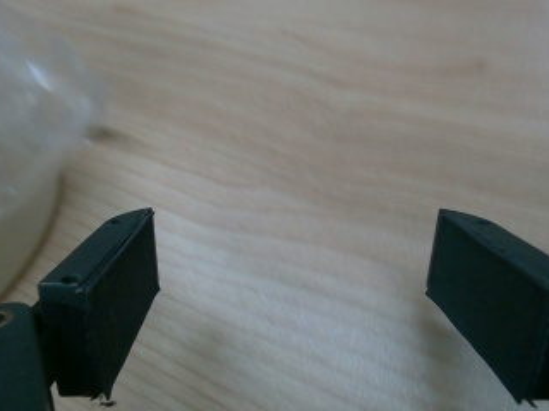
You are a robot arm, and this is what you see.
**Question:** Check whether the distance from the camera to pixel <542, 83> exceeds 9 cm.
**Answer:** Yep.

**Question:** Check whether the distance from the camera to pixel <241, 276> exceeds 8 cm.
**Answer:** Yep.

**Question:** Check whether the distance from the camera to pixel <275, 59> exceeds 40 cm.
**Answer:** Nope.

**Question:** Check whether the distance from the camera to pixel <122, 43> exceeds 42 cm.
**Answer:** Nope.

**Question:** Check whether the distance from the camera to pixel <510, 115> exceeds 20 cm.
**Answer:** Nope.

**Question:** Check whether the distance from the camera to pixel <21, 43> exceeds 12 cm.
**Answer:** Yep.

